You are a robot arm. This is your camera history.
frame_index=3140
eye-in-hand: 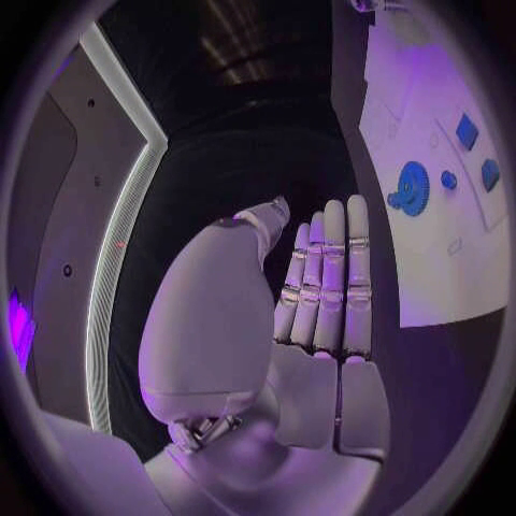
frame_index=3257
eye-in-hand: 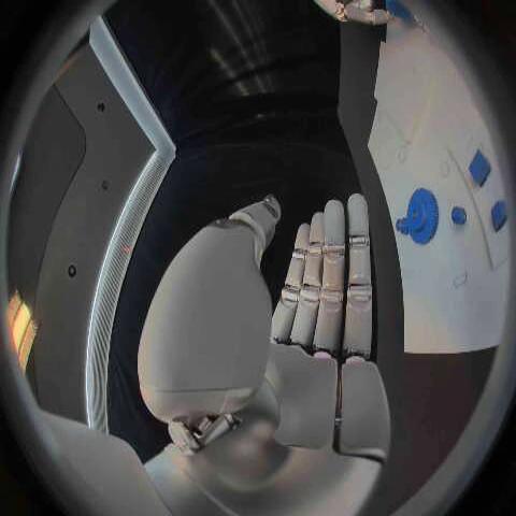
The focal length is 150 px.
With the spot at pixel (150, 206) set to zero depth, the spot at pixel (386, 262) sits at -942 mm.
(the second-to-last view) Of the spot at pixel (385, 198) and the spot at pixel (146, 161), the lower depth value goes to the spot at pixel (385, 198).
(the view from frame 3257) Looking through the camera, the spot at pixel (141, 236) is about 1072 mm away.
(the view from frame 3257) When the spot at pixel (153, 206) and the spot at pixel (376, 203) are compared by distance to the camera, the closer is the spot at pixel (376, 203).
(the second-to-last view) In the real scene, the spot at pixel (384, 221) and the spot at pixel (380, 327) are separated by 172 mm, point to point.
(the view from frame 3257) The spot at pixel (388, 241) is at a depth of 225 mm.
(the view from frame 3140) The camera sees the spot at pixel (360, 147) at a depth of 296 mm.
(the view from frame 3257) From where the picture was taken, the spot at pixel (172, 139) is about 1320 mm away.
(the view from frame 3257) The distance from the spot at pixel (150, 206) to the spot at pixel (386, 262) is 1707 mm.
